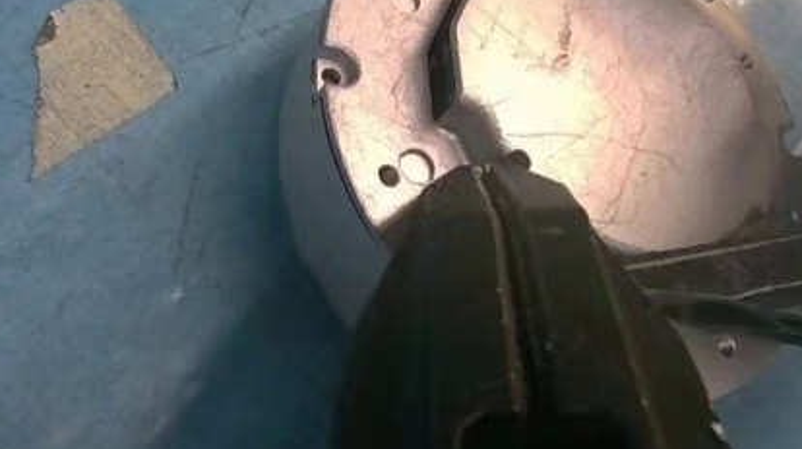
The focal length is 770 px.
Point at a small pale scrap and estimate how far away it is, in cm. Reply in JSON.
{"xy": [99, 70], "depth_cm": 13.1}
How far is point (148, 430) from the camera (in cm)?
11.1
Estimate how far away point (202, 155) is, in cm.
13.3
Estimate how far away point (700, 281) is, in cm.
9.8
